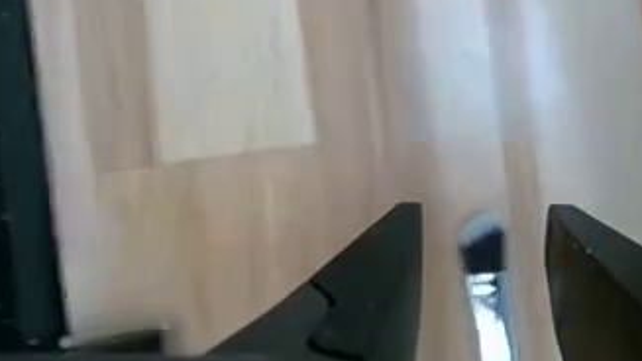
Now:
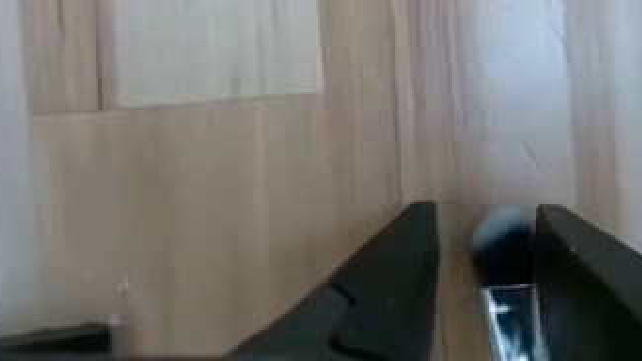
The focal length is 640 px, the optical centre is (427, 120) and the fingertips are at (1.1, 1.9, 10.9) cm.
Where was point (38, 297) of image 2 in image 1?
[105, 311]
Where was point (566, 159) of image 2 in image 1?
[501, 187]
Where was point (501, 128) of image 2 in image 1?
[450, 163]
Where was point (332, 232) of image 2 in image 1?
[323, 248]
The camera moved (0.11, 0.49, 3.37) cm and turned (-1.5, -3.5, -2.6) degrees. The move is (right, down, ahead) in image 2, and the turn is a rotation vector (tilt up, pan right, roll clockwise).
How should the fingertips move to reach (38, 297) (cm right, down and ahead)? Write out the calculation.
Match in image 1: (105, 311)
Lens distortion: small
With the camera's turn undone = (105, 311) rotated by (1.5, 3.5, 2.6) degrees = (147, 274)
Parallax in x = 147 - 38 = 109 px
Pixels from centre = 147 - 427 = -280 px
Depth = (focal length * move right - pixels from centre * move ahead) / parallax = (640 * 0.11 - (-280) * 3.37) / 109 = (70.4 - (-943.6)) / 109 = 1014 / 109 = 9.3 cm
Right of the camera = (x - centre x) * depth / focal length = (38 - 427) * 9.3 / 640 = -5.7 cm
Down from the camera = (y - centre y) * depth / focal length = (297 - 120) * 9.3 / 640 = 2.6 cm
Offset = (right, down, depth) - fingertips = (-5.7, 2.6, 9.3) - (1.1, 1.9, 10.9) = (-6.8, 0.7, -1.6) cm
Between the fingers? no
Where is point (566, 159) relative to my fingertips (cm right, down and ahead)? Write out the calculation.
Match in image 1: (501, 187)
Lens distortion: small
With the camera's turn undone = (501, 187) rotated by (1.5, 3.5, 2.6) degrees = (538, 175)
Parallax in x = 538 - 566 = -28 px
Pixels from centre = 538 - 427 = 111 px
Depth = (focal length * move right - pixels from centre * move ahead) / parallax = (640 * 0.11 - 111 * 3.37) / (-28) = (70.4 - 374.07) / (-28) = -303.67 / (-28) = 10.8 cm
Right of the camera = (x - centre x) * depth / focal length = (566 - 427) * 10.8 / 640 = 2.3 cm
Down from the camera = (y - centre y) * depth / focal length = (159 - 120) * 10.8 / 640 = 0.7 cm
Offset = (right, down, depth) - fingertips = (2.3, 0.7, 10.8) - (1.1, 1.9, 10.9) = (1.2, -1.2, -0.1) cm
Between the fingers? maybe
